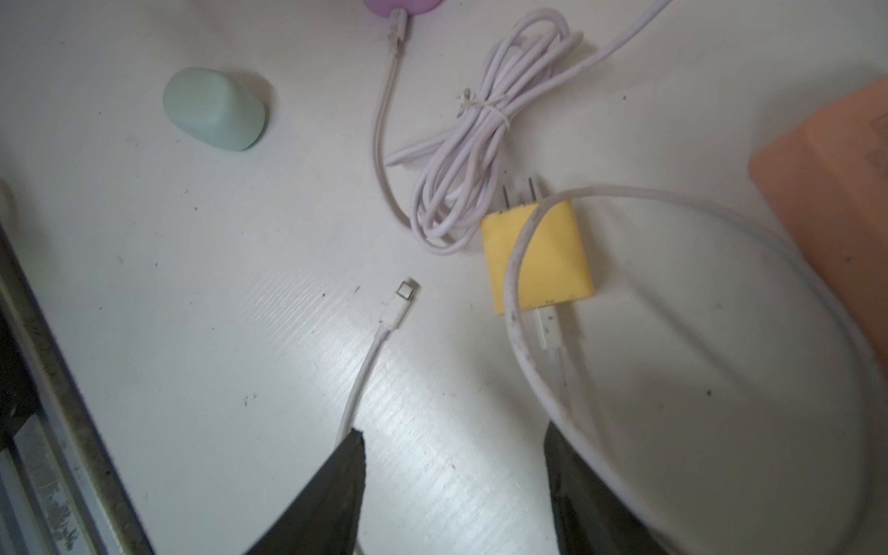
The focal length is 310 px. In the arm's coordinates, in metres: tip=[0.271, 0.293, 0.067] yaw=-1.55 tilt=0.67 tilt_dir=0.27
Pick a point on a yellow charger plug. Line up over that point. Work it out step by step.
Yellow charger plug: at (556, 278)
Where the gripper would land: (475, 407)
Error right in the picture: about 0.037 m
Error up in the picture: about 0.054 m
Picture right, in the arm's axes = (cos(yaw), sin(yaw)) = (cos(-1.55), sin(-1.55)) = (0.021, -1.000)
Picture up, in the arm's axes = (-sin(yaw), cos(yaw)) = (1.000, 0.021)
Move = error right * picture right + error up * picture up = 0.037 * (0.021, -1.000) + 0.054 * (1.000, 0.021) = (0.055, -0.036) m
Target = tip + move = (0.271, 0.293) + (0.055, -0.036) = (0.326, 0.257) m
Length of the move = sqrt(0.055^2 + (-0.036)^2) = 0.066 m
Lined up to begin with (within 0.02 m)? 0.066 >= 0.02, so no
